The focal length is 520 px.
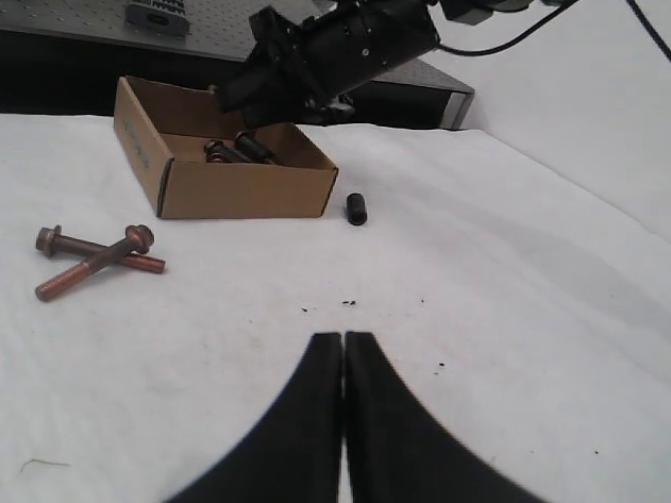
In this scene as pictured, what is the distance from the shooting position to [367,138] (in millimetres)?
699

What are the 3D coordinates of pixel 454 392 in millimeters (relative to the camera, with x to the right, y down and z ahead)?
(76, 90, 342)

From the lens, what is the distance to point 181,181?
1.247ft

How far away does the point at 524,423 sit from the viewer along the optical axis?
0.34 metres

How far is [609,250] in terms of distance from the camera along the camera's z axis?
2.094 ft

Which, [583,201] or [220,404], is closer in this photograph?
[220,404]

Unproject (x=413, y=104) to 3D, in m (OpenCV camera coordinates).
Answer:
(0.129, -0.244, 0.862)

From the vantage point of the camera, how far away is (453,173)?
27.27 inches

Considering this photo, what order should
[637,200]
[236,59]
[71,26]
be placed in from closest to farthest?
[71,26], [236,59], [637,200]

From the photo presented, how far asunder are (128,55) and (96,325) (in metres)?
0.34

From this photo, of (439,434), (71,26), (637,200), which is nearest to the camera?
(439,434)

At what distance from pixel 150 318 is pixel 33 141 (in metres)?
0.22

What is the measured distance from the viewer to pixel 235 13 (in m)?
0.83

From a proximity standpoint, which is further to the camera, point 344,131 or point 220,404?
point 344,131

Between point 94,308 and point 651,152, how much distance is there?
762 mm

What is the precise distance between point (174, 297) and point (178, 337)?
0.04m

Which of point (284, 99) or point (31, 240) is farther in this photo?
point (284, 99)

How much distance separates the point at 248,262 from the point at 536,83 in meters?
0.69

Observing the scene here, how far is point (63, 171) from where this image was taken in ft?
1.33

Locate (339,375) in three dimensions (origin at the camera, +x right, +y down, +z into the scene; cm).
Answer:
(0.1, 2.3, 9.8)

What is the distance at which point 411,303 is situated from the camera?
0.41m

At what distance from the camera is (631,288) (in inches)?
22.16

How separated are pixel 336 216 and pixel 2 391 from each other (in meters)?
0.30
